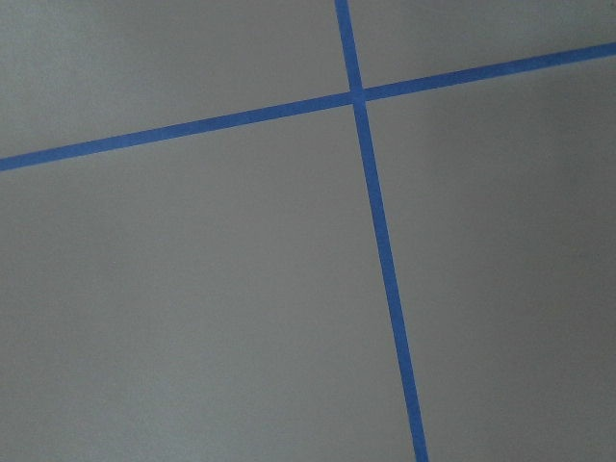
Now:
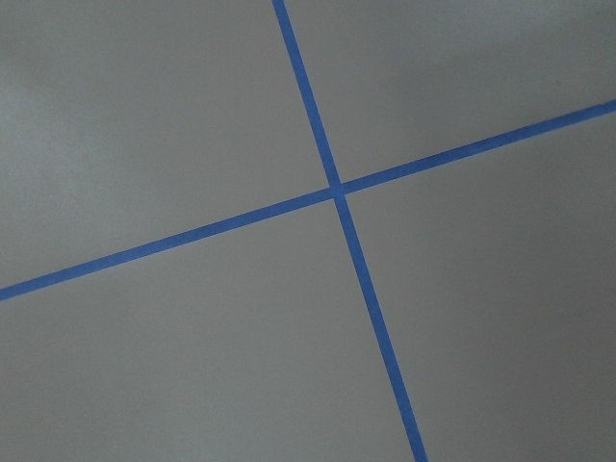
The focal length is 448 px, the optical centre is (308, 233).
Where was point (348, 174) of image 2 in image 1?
[372, 80]
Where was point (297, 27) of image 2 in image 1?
out of view
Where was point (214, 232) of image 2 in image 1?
[219, 126]
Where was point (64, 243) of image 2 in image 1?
[54, 120]
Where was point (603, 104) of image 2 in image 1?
out of view
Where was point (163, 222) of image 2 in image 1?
[164, 109]
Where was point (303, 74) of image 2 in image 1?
out of view
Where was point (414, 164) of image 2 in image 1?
[445, 76]
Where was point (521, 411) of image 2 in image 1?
[516, 346]
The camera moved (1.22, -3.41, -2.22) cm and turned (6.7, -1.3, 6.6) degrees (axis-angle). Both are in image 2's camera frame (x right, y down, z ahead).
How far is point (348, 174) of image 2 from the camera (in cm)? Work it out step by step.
Match in image 1: (372, 80)
Lens distortion: small
With the camera's turn undone = (372, 80) rotated by (-6.7, 1.3, -6.6) degrees = (366, 129)
Disparity in y = 129 − 174 = -45 px
Pixels from centre = 129 − 233 = -104 px
Depth = (focal length × move down − pixels from centre × move ahead) ÷ disparity = (448 × (-3.41) − (-104) × (-2.22)) ÷ (-45) = (-1527.68 − 230.88) ÷ (-45) = -1758.56 ÷ (-45) = 39.1 cm
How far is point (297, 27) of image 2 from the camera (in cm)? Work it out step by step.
Match in image 1: out of view, so can't triangulate
Depth by eye ≈ 40.1 cm
